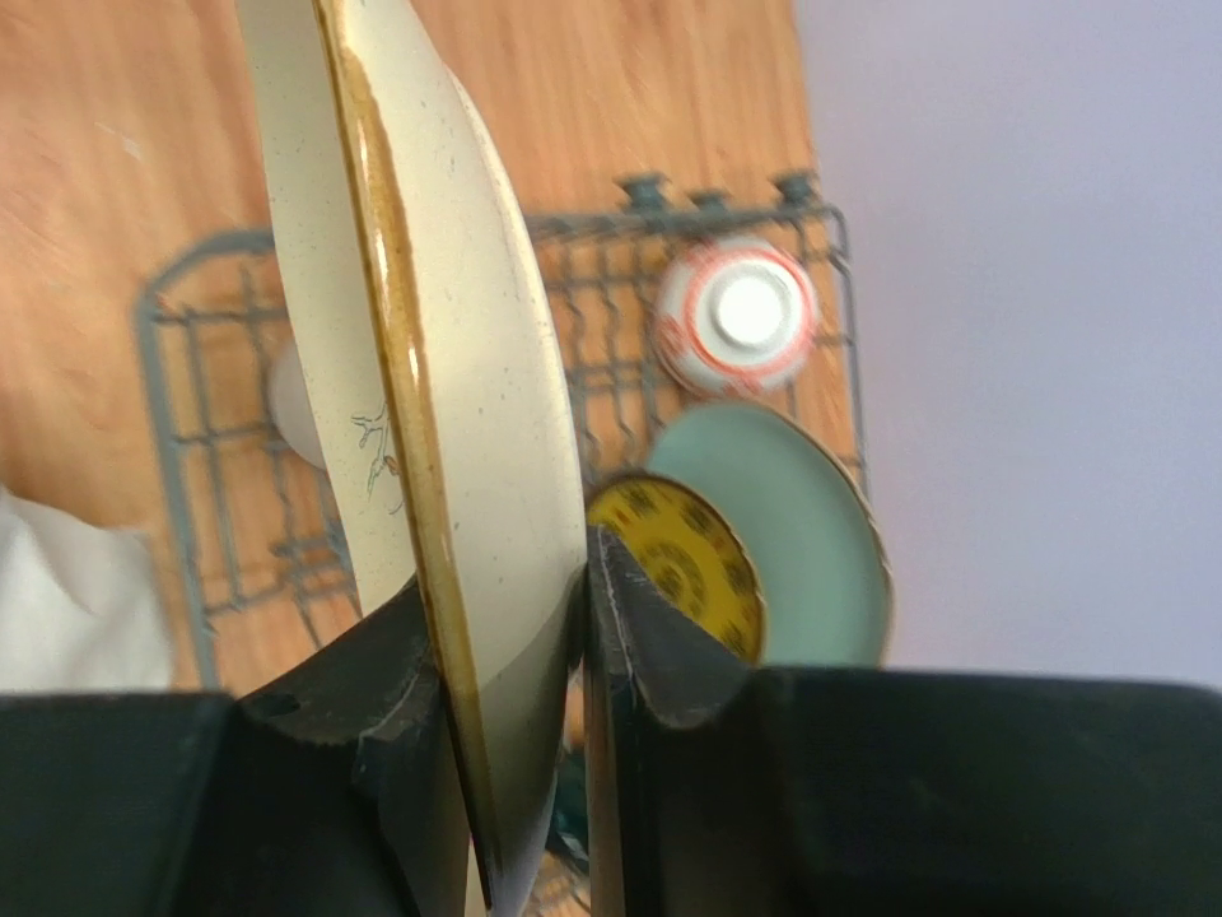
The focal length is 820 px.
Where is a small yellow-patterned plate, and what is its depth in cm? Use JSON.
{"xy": [667, 524], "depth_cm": 48.4}
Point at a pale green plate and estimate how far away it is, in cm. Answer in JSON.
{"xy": [779, 488], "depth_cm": 45.8}
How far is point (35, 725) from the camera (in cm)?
3.4
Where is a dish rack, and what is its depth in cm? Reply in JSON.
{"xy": [265, 571], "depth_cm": 45.0}
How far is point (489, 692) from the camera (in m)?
0.094
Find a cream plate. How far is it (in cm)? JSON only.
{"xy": [423, 329], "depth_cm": 8.1}
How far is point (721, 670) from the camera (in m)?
0.084
